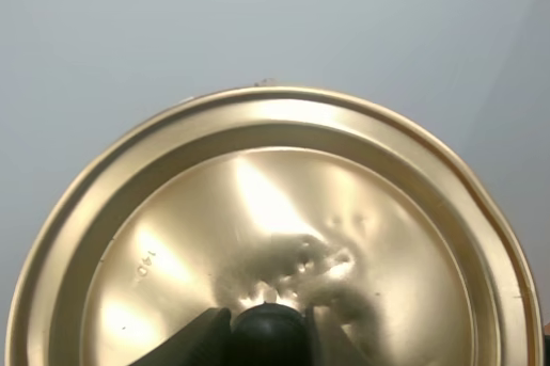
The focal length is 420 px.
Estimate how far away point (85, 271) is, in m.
0.142
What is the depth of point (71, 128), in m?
0.371
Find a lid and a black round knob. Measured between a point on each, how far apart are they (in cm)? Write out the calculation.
Lid: pixel (295, 196), depth ~ 14.6 cm
Black round knob: pixel (266, 359), depth ~ 11.7 cm
Difference across the image ~ 4.8 cm
Depth difference = 14.6 - 11.7 = 2.9 cm
Straight-line distance = sqrt(difference across the image**2 + depth difference**2) = sqrt(4.8**2 + 2.9**2) = 5.6 cm
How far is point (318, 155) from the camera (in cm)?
14.8
